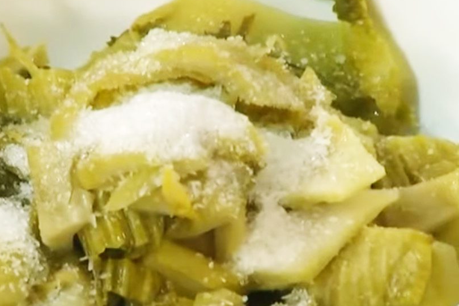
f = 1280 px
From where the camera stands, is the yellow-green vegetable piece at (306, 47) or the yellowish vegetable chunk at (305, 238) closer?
the yellowish vegetable chunk
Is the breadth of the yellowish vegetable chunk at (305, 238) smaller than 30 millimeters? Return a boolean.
true
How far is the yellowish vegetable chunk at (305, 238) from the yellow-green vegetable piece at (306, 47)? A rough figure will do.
0.07 meters
